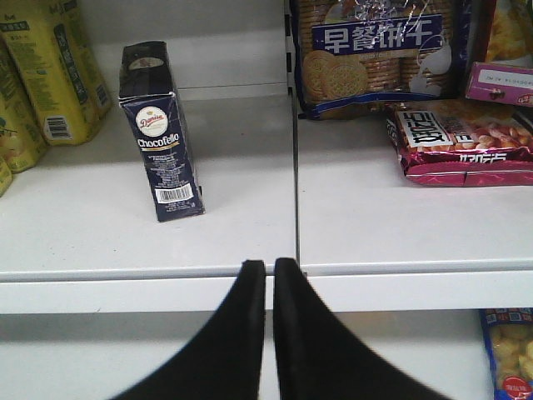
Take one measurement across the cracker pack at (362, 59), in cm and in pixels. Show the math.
True size ≈ 19.3 cm
Edge pixels: (297, 59), (466, 59)
Size in the image = 466 - 297 = 169 px
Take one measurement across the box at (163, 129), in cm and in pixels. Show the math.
True size ≈ 4.0 cm
Edge pixels: (135, 137), (185, 124)
Size in the image = √((185 - 135)² + (137 - 124)²) = 52 px
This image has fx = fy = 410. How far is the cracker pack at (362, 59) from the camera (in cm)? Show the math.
Depth = focal length · true size / size in the image = 410 · 19.3 / 169 = 46.8 cm
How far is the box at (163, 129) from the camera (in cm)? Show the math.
Depth = focal length · true size / size in the image = 410 · 4.0 / 52 = 31.5 cm
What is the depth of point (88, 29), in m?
0.55
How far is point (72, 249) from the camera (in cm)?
35.2
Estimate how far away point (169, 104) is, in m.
0.31
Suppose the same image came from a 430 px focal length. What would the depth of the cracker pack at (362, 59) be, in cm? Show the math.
Depth = focal length · true size / size in the image = 430 · 19.3 / 169 = 49.1 cm
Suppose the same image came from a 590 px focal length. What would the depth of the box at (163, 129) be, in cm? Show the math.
Depth = focal length · true size / size in the image = 590 · 4.0 / 52 = 45.4 cm
